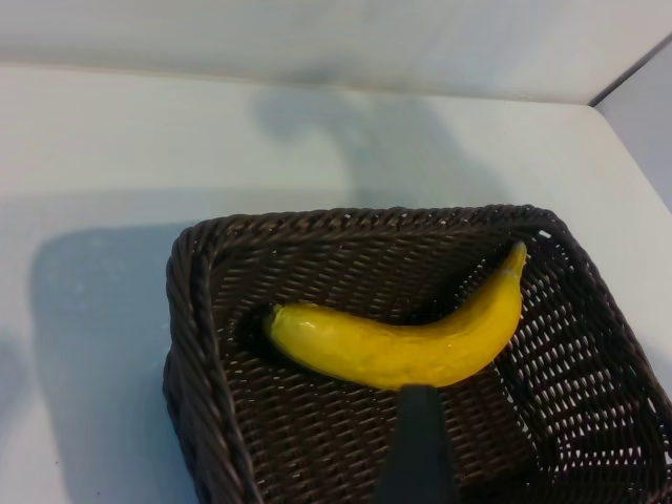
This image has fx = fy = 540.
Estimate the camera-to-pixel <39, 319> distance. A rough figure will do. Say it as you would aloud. Ten inches.
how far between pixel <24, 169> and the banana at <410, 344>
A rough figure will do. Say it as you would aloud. Nine inches.
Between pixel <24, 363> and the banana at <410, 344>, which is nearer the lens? Pixel <24, 363>.
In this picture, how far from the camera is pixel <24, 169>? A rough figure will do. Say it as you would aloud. Eleven inches.
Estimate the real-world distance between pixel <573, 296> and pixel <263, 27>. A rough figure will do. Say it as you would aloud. Ten inches.
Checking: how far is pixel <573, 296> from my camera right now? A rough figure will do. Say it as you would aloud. Thirteen inches.
